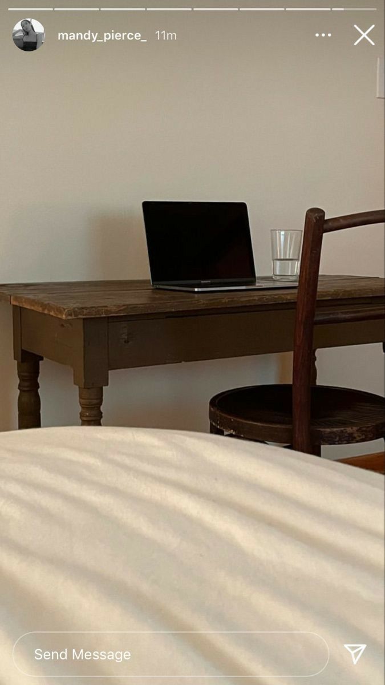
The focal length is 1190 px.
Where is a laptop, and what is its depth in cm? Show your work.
Location: (202, 248)
Opposite edges: (145, 225), (295, 283)
Size in pixels = √((295 - 145)² + (283 - 225)²) = 161 px
Physical size ≈ 39.8 cm
Depth = focal length · physical size / size in pixels = 1190 · 39.8 / 161 = 294.2 cm
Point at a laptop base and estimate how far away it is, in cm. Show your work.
Location: (221, 288)
Opposite edges: (153, 287), (296, 284)
Size in pixels = √((296 - 153)² + (287 - 284)²) = 143 px
Physical size ≈ 34.3 cm
Depth = focal length · physical size / size in pixels = 1190 · 34.3 / 143 = 285.4 cm
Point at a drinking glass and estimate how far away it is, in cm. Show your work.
Location: (286, 254)
Opposite edges: (285, 280), (286, 229)
Size in pixels = √((286 - 285)² + (280 - 229)²) = 51 px
Physical size ≈ 12.7 cm
Depth = focal length · physical size / size in pixels = 1190 · 12.7 / 51 = 296.3 cm
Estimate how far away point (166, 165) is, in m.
3.146
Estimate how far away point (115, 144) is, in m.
3.062
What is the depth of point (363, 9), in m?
3.434
